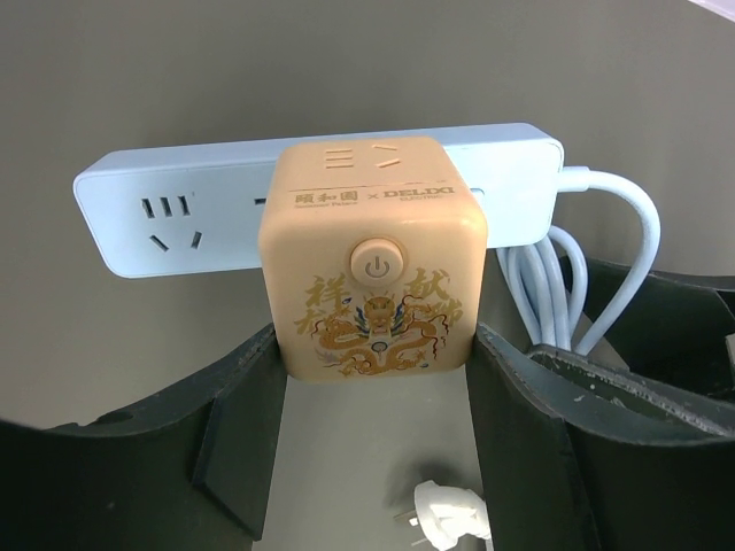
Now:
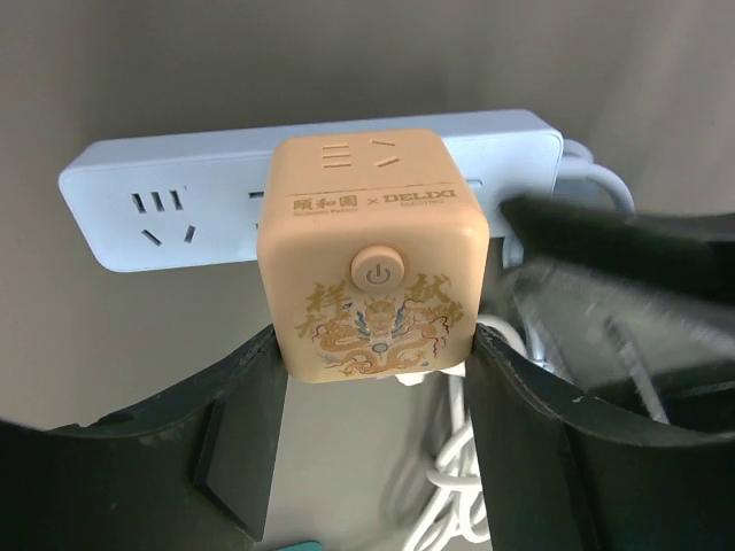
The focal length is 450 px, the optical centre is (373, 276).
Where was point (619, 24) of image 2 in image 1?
[579, 223]
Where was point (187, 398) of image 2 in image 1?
on the gripper
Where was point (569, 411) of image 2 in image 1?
on the gripper
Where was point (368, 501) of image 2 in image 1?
out of view
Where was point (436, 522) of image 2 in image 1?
out of view
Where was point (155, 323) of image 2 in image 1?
hidden
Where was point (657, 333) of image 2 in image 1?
hidden
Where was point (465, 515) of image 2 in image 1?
out of view
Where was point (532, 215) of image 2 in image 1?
moved
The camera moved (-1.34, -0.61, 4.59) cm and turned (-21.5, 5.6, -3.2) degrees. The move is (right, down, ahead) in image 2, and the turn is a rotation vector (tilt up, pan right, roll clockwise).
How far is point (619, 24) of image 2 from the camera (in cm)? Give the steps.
In image 1: (579, 223)
Lens distortion: small
Without the rotation = (579, 223) rotated by (21.5, -5.6, 3.2) degrees = (556, 53)
Parallax in x = 556 - 619 = -63 px
Pixels from centre = 556 - 373 = 183 px
Depth = (focal length * move right - pixels from centre * move ahead) / parallax = (450 * (-1.34) - 183 * 4.59) / (-63) = (-603 - 839.97) / (-63) = -1442.97 / (-63) = 22.9 cm
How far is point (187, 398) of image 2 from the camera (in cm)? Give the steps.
In image 1: it moves with the camera, so can't triangulate
Estimated depth ≈ 8.5 cm
